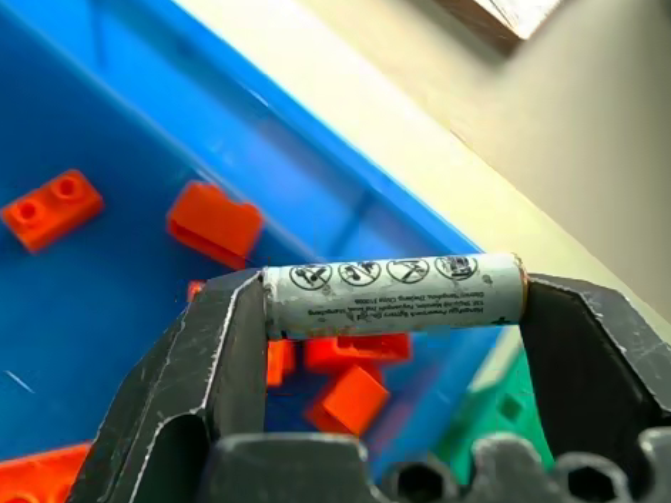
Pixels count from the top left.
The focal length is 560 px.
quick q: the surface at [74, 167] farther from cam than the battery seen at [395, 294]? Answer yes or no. yes
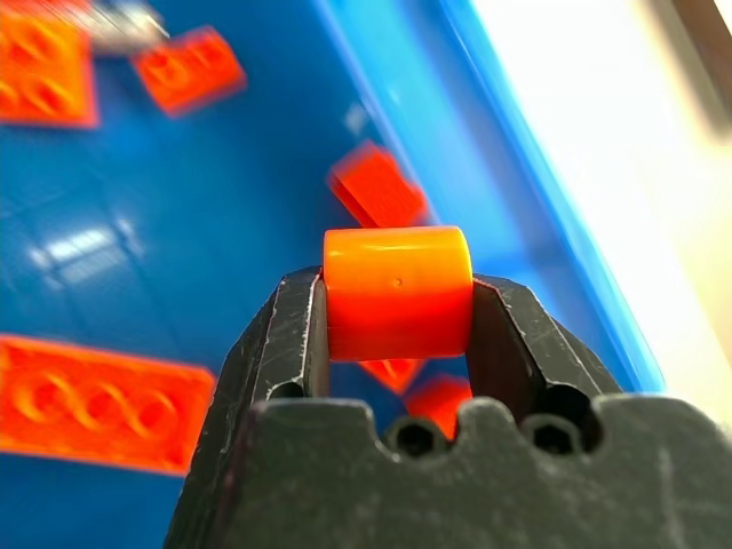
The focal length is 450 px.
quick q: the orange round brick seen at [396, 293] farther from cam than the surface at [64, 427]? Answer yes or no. no
